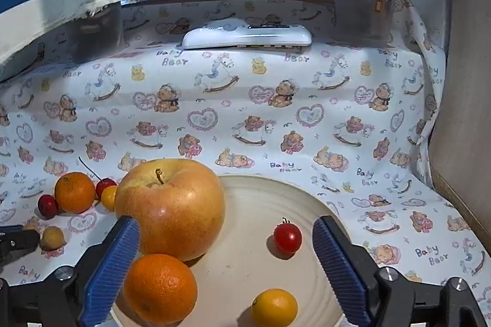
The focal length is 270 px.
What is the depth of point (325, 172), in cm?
33.4
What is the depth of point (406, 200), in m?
0.281
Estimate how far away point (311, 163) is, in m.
0.337
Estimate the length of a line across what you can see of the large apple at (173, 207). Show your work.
Physical size ≈ 8.0 cm
Endpoints: (115, 197), (224, 216)
Apparent size = √((224 - 115)² + (216 - 197)²) = 111 px
